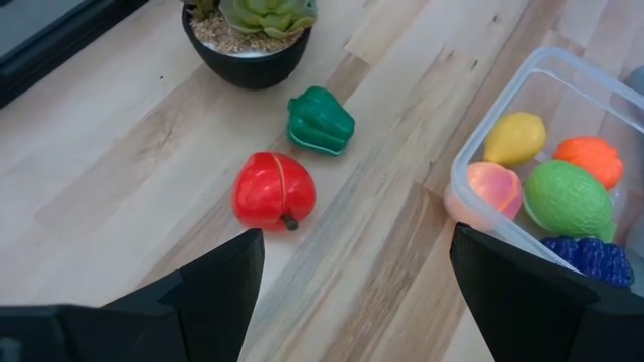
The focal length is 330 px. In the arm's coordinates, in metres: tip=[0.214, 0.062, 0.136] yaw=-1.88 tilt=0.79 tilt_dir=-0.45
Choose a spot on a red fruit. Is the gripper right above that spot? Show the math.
Red fruit: at (274, 189)
Where the gripper would land: (313, 291)
Offset right in the picture ≈ -0.032 m
Offset up in the picture ≈ 0.059 m
Picture right, in the arm's axes = (cos(yaw), sin(yaw)) = (cos(-1.88), sin(-1.88)) = (-0.304, -0.953)
Picture up, in the arm's axes = (-sin(yaw), cos(yaw)) = (0.953, -0.304)
Move = offset right * picture right + offset up * picture up = -0.032 * (-0.304, -0.953) + 0.059 * (0.953, -0.304) = (0.066, 0.013) m
Target = tip + move = (0.214, 0.062) + (0.066, 0.013) = (0.280, 0.075) m
Distance to move = sqrt(0.066^2 + 0.013^2) = 0.067 m
Lined up (within 0.02 m)? 0.067 >= 0.02, so no
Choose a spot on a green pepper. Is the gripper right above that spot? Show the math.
Green pepper: at (320, 120)
Where the gripper would land: (313, 291)
Offset right in the picture ≈ -0.001 m
Offset up in the picture ≈ 0.121 m
Picture right, in the arm's axes = (cos(yaw), sin(yaw)) = (cos(-1.88), sin(-1.88)) = (-0.304, -0.953)
Picture up, in the arm's axes = (-sin(yaw), cos(yaw)) = (0.953, -0.304)
Move = offset right * picture right + offset up * picture up = -0.001 * (-0.304, -0.953) + 0.121 * (0.953, -0.304) = (0.116, -0.036) m
Target = tip + move = (0.214, 0.062) + (0.116, -0.036) = (0.330, 0.026) m
Distance to move = sqrt(0.116^2 + (-0.036)^2) = 0.121 m
Lined up (within 0.02 m)? 0.121 >= 0.02, so no
